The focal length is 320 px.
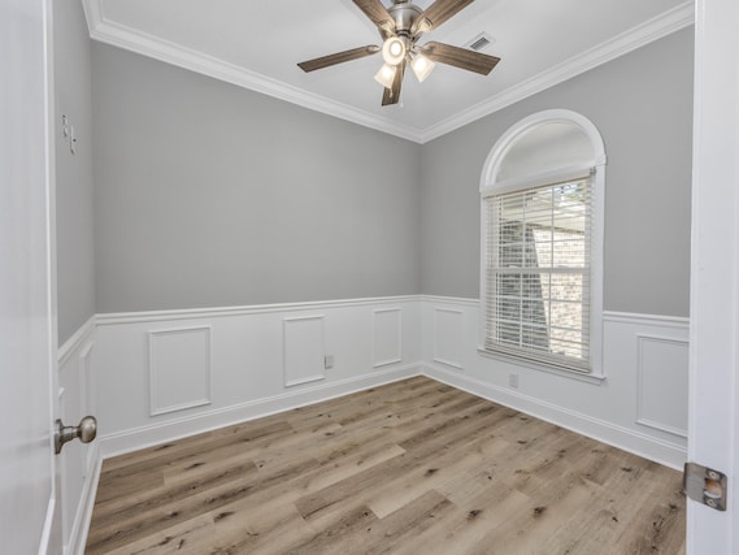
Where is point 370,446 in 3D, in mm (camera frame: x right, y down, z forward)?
(5, 1176, 2236)

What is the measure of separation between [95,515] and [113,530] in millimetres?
190

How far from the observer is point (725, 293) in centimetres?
46

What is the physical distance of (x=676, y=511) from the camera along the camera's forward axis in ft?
5.57

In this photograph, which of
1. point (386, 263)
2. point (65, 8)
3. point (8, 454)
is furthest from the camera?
point (386, 263)

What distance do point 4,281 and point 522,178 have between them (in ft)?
10.3

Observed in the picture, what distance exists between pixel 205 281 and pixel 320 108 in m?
1.87

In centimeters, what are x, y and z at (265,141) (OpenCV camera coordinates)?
(-88, -116, 269)

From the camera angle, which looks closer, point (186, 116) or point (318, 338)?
point (186, 116)

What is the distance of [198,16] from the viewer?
200cm

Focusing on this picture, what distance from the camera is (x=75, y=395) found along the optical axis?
4.47 feet

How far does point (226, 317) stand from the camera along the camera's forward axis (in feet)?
8.25

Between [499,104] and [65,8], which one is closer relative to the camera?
[65,8]

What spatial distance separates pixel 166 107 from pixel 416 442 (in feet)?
9.81

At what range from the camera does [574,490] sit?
184 cm

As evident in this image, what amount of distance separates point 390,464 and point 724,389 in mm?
1914

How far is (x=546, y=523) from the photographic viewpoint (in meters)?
1.61

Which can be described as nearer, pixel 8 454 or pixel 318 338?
pixel 8 454

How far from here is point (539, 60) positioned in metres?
2.46

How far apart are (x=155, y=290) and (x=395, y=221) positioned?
7.79 ft

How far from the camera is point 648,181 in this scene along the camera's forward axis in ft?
7.14

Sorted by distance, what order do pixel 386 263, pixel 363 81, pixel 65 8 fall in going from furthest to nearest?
pixel 386 263 > pixel 363 81 > pixel 65 8

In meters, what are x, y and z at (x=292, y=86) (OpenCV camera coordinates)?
(-0.66, -1.64, 2.74)
